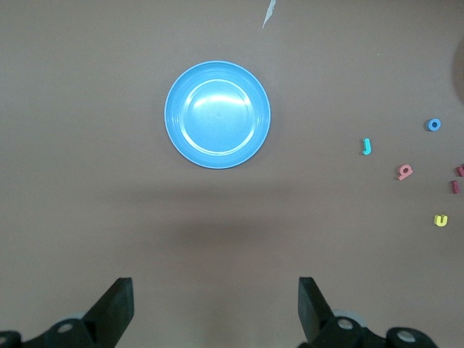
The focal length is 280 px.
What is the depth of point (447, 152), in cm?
58.7
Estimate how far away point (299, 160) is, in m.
0.572
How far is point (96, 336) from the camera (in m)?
0.113
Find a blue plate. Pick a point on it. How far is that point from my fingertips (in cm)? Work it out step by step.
Where the fingertips would meet: at (216, 283), depth ~ 16.4 cm
Blue plate: at (216, 109), depth ~ 53.8 cm
Ahead = object depth - fingertip depth = 53.8 - 16.4 = 37.4 cm
Right of the fingertips ~ -2.4 cm
Down from the fingertips ~ -19.2 cm
Distance = sqrt(ahead**2 + right**2 + down**2) = sqrt(37.4**2 + (-2.4)**2 + (-19.2)**2) = 42.1 cm
